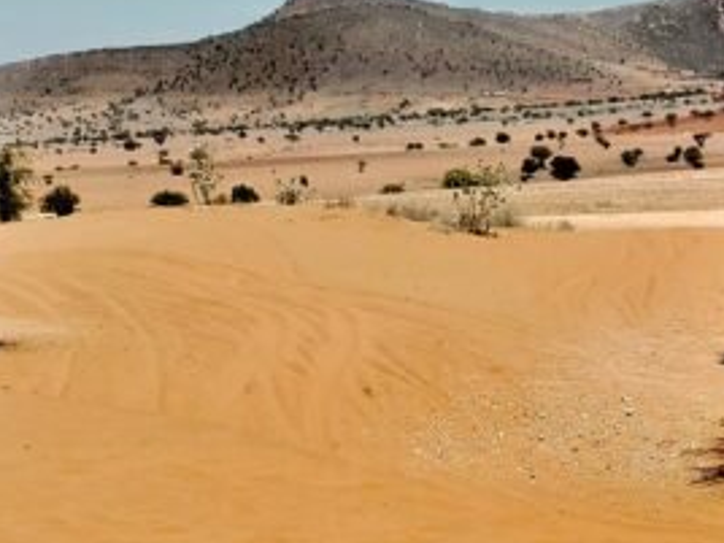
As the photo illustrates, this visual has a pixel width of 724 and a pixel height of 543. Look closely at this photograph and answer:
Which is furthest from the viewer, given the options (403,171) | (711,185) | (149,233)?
(403,171)

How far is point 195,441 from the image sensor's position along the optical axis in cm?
1367

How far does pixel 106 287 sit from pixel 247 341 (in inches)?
230

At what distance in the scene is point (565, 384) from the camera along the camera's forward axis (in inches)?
726

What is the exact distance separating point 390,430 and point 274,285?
974 cm

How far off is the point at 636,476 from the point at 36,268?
679 inches

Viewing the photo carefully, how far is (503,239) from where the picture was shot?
31.0 metres

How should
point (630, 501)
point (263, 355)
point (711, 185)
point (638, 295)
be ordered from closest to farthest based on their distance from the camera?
point (630, 501), point (263, 355), point (638, 295), point (711, 185)

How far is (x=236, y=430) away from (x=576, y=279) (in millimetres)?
12696

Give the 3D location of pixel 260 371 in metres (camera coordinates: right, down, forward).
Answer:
(-1.39, 1.37, 19.01)

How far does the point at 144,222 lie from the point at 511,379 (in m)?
16.4

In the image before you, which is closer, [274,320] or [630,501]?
[630,501]

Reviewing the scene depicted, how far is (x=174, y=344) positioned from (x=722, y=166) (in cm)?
4377

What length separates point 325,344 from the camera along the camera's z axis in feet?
67.6

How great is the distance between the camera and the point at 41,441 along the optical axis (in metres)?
13.0

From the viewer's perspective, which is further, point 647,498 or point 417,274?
point 417,274

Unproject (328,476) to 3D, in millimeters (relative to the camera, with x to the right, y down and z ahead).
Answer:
(-298, 1837, 12430)

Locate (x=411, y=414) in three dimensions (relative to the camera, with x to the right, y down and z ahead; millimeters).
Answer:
(628, 1766, 17059)

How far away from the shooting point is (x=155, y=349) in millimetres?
20502

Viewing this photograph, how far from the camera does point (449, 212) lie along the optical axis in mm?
39637

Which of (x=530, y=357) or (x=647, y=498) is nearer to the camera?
(x=647, y=498)

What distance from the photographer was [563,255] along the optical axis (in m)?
29.0

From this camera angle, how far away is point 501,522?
1104cm
